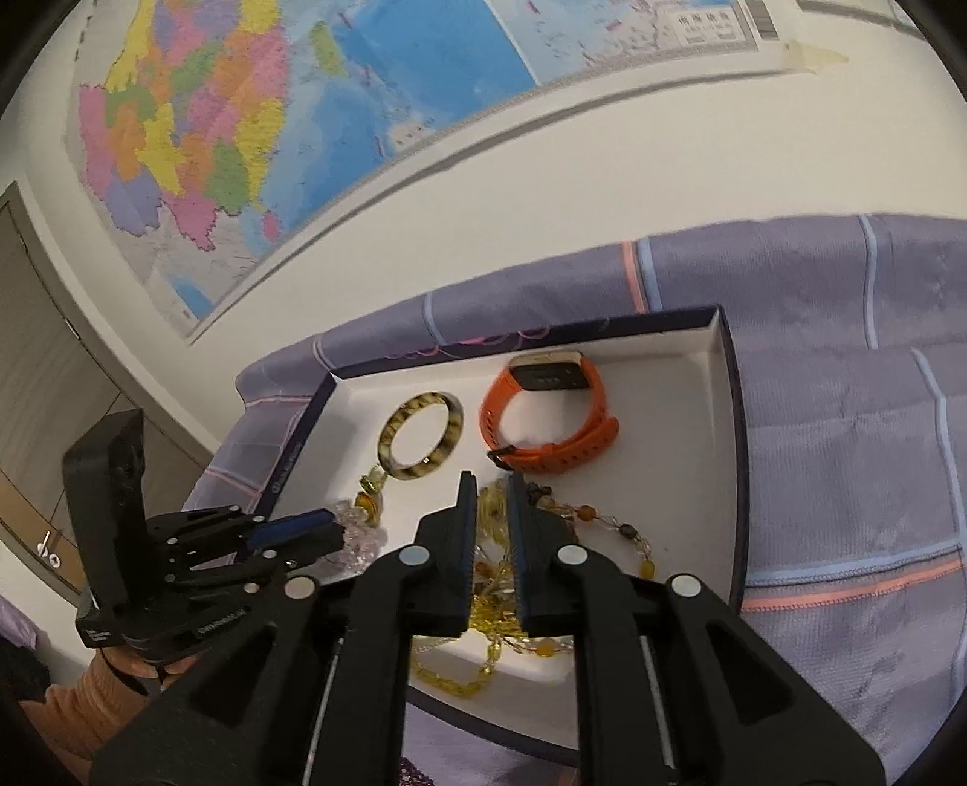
Query: Asked to hand over the left-hand one of the two as seen in the picture, which would you give, the orange watch or the map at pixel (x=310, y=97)?
Result: The map.
Query: Tracing a straight line with your finger from the orange watch toward the map, do you move left or right?
Result: Left.
Query: If you slide a sheet of paper up over the printed photo from its bottom edge, which of the map or the orange watch gets hidden first?
Result: The orange watch.
